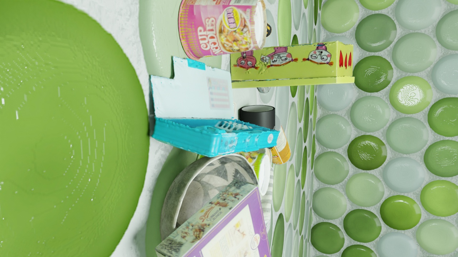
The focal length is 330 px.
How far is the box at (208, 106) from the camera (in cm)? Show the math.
Edge pixels: (150, 93), (279, 132)
Actual size ≈ 20.0 cm
Size in the image = √((279 − 150)² + (132 − 93)²) = 135 px
Depth = focal length × actual size / size in the image = 330 × 20.0 / 135 = 48.9 cm
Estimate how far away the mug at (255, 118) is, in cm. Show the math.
Edge pixels: (238, 112), (275, 117)
Actual size ≈ 8.7 cm
Size in the image = √((275 − 238)² + (117 − 112)²) = 37 px
Depth = focal length × actual size / size in the image = 330 × 8.7 / 37 = 77.6 cm
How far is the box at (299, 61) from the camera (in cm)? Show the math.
Edge pixels: (230, 67), (353, 61)
Actual size ≈ 24.3 cm
Size in the image = √((353 − 230)² + (67 − 61)²) = 123 px
Depth = focal length × actual size / size in the image = 330 × 24.3 / 123 = 65.2 cm
